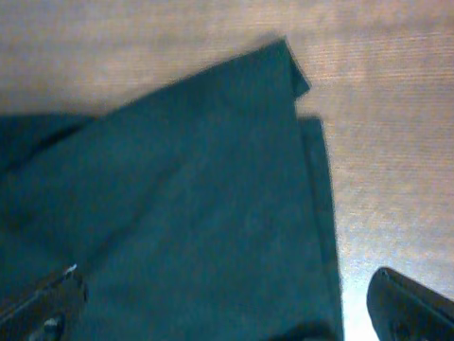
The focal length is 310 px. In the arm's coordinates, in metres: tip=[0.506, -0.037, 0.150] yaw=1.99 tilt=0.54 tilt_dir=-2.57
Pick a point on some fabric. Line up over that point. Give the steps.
Fabric: pixel (168, 193)
Spot straight below the gripper: (243, 232)
Gap right in the image ≈ -0.063 m
Gap up in the image ≈ 0.031 m
Image right, in the arm's axes = (cos(yaw), sin(yaw)) = (cos(1.99), sin(1.99)) = (-0.407, 0.913)
Image up, in the arm's axes = (-sin(yaw), cos(yaw)) = (-0.913, -0.407)
Move = gap right · image right + gap up · image up = -0.063 · (-0.407, 0.913) + 0.031 · (-0.913, -0.407) = (-0.003, -0.070) m
Target = tip + move = (0.506, -0.037) + (-0.003, -0.070) = (0.503, -0.107) m
Distance to move = √((-0.003)² + (-0.070)²) = 0.070 m
Lined up to begin with (within 0.02 m)? 0.070 ≥ 0.02, so no
